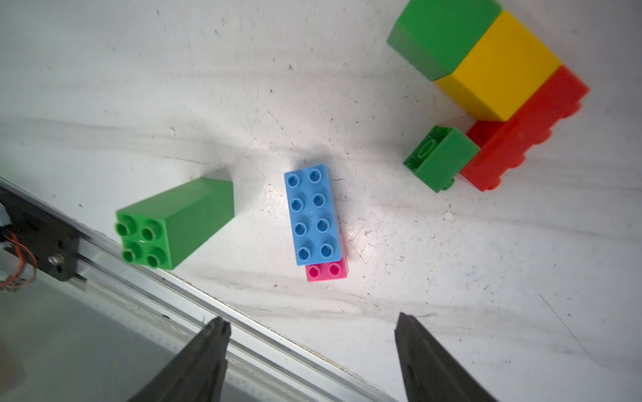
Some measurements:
If the blue brick at [311, 198] stays put and the green cube at [163, 226] is nudged so they touch, which way is the green cube at [163, 226] nudged, left or right, as the camera sees it? -> right
Looking at the front of a transparency of this image, is the blue brick at [311, 198] on the left or right of the green cube at [163, 226]? -> right
